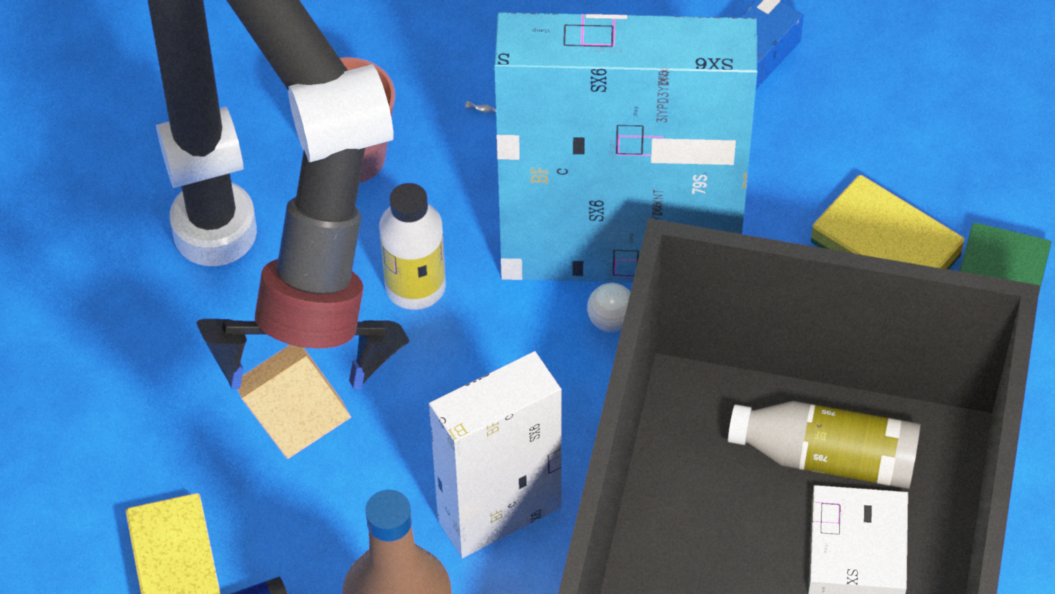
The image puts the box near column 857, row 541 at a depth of two hundred eleven centimetres.
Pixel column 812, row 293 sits two hundred twelve centimetres from the camera.
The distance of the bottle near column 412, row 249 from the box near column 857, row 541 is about forty-two centimetres.
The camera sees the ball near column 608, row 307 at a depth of two hundred twenty-two centimetres.
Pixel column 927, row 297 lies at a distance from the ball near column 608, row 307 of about twenty-seven centimetres.
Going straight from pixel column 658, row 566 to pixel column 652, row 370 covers eighteen centimetres.
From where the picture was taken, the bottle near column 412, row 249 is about two hundred twenty centimetres away.
